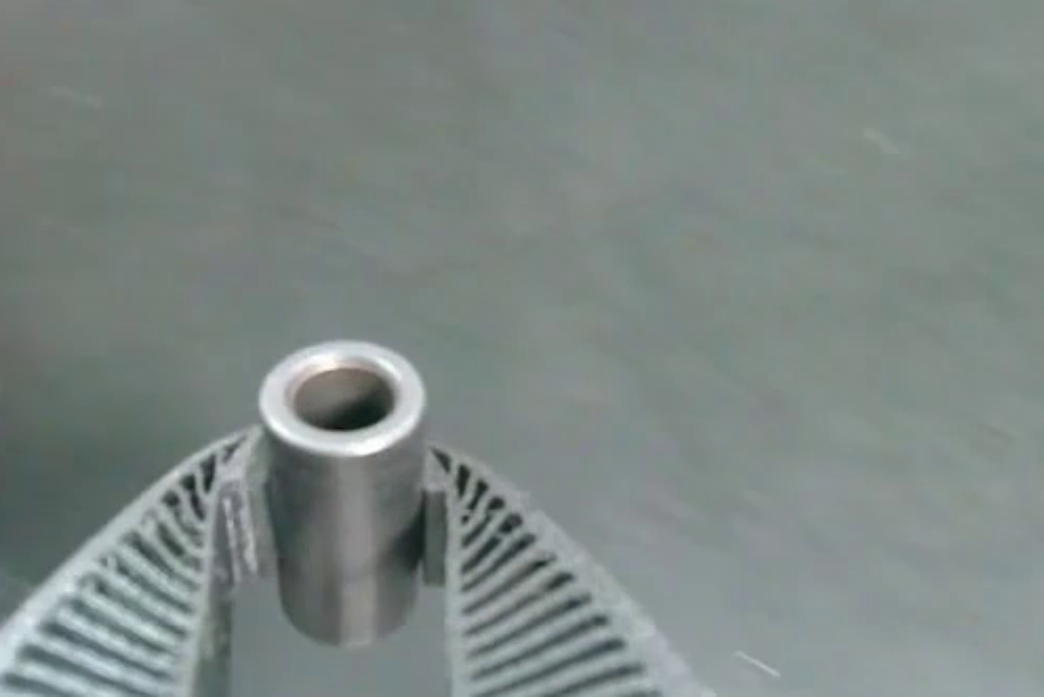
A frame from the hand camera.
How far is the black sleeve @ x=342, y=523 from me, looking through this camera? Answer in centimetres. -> About 11.4 centimetres
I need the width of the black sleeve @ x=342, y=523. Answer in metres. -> About 0.019 metres
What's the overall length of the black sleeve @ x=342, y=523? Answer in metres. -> About 0.042 metres
